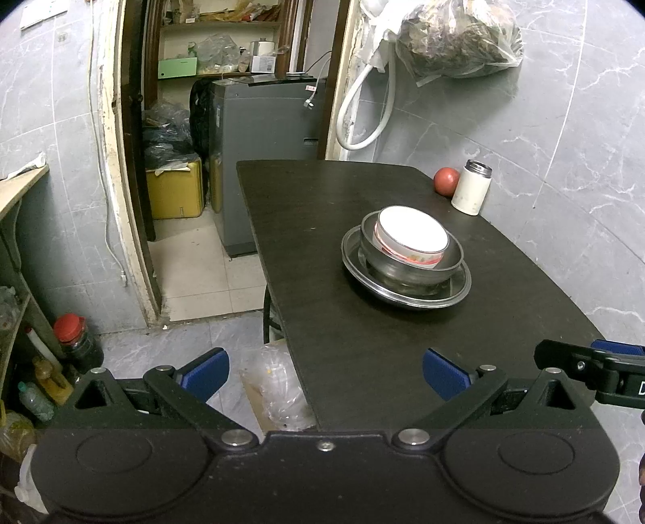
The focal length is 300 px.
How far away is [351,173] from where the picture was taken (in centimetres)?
64.4

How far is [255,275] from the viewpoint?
1465mm

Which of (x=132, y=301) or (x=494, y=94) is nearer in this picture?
(x=494, y=94)

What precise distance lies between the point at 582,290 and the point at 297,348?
494 mm

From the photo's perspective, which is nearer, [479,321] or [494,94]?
[479,321]

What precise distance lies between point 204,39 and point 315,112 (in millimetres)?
1182

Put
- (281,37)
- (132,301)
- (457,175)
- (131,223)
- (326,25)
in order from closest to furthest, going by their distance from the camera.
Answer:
(457,175) < (131,223) < (132,301) < (326,25) < (281,37)

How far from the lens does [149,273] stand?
3.475ft

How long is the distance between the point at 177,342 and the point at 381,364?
3.510 ft

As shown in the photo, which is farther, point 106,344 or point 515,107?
point 106,344

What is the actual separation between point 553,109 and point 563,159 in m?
0.099

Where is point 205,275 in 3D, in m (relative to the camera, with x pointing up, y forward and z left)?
(0.013, 1.417, 0.605)

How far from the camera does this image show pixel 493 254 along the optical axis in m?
0.472

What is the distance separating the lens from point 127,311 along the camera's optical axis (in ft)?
3.347

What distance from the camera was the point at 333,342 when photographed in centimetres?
28.5

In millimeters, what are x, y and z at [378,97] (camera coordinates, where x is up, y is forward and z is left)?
(569, 824, -160)

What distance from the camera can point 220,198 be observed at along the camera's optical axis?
136.6cm

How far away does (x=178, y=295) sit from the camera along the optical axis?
128.7 centimetres

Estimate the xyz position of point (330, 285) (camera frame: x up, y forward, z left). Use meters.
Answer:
(-0.009, 0.347, -0.003)

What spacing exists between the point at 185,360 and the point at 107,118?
35.08 inches

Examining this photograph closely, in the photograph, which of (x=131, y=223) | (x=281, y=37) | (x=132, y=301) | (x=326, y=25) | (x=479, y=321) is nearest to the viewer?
(x=479, y=321)

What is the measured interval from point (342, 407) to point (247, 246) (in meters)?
1.383

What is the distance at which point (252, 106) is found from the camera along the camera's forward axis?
3.440 ft
